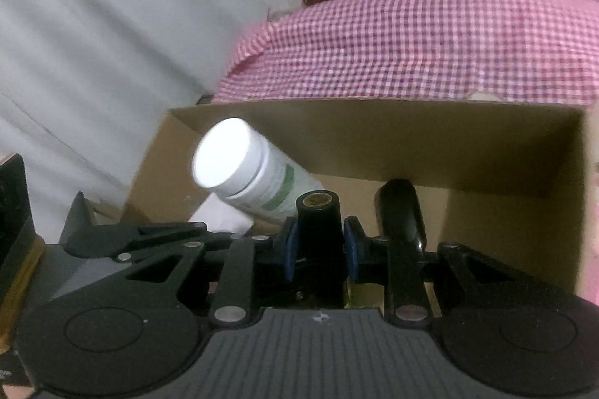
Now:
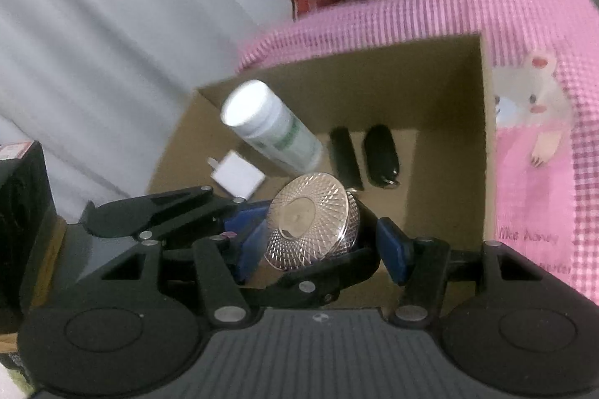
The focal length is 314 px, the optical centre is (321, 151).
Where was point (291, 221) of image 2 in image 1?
out of view
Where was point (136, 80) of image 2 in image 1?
[130, 60]
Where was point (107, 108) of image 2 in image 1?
[98, 91]
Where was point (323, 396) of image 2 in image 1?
on the gripper
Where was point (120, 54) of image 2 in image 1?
[114, 33]
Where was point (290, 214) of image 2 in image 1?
out of view
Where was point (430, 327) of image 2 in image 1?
on the gripper
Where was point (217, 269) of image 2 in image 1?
on the gripper
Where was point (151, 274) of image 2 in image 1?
on the gripper
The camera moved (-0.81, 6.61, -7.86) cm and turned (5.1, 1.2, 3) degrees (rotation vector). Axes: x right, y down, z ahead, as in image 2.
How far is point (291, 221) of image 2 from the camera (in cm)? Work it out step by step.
In image 1: out of view, so can't triangulate
Estimated depth: about 13.8 cm
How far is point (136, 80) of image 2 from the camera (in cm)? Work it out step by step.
In image 1: (130, 60)
Lens distortion: too large to triangulate
Estimated depth: about 98.8 cm
